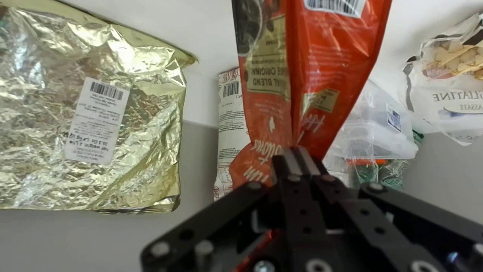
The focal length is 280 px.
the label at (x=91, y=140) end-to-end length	107 mm
